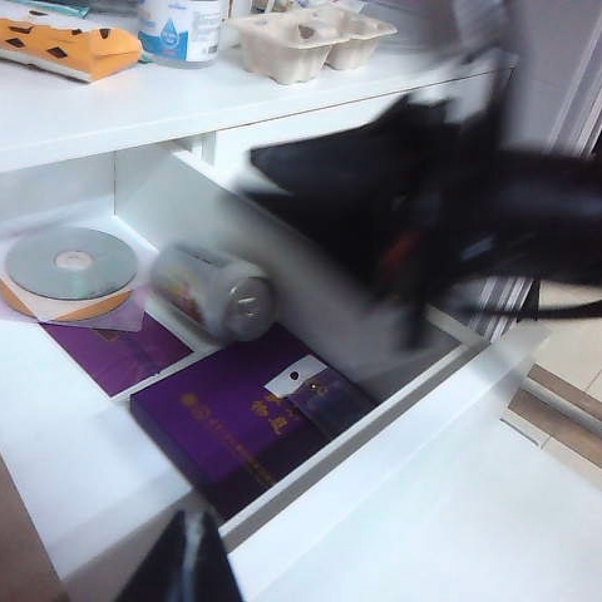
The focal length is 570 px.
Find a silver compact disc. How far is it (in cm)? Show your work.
Location: (75, 264)
Opposite edges: (5, 263), (137, 263)
Apparent size = 137 - 5 = 132 px
True size ≈ 11.8 cm
Distance from the camera = focal length × true size / apparent size = 570 × 11.8 / 132 = 51.0 cm
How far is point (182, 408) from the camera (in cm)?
39.7
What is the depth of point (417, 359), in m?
0.398
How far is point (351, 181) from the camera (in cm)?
27.1
